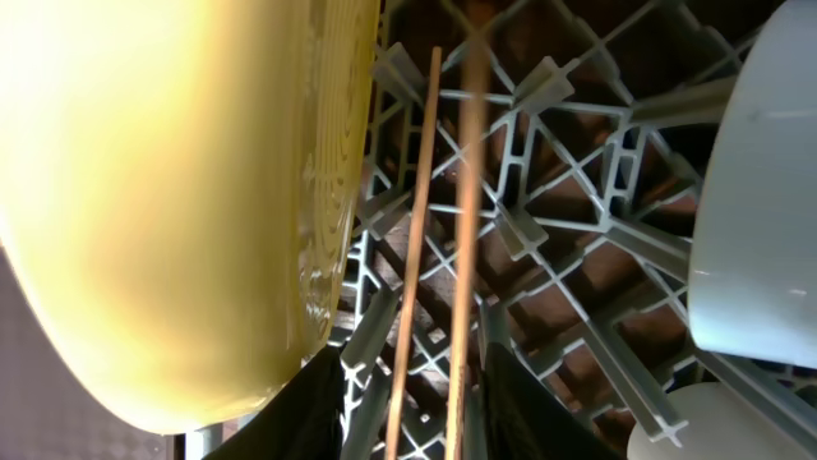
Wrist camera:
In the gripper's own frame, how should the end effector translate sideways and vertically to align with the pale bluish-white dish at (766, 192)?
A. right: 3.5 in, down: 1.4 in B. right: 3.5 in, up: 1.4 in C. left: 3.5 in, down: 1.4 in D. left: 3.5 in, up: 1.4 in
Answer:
B
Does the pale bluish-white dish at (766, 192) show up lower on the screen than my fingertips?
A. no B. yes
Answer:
A
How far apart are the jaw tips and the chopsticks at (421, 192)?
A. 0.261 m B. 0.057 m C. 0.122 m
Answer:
C
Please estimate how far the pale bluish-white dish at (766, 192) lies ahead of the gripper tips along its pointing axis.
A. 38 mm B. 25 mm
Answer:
B
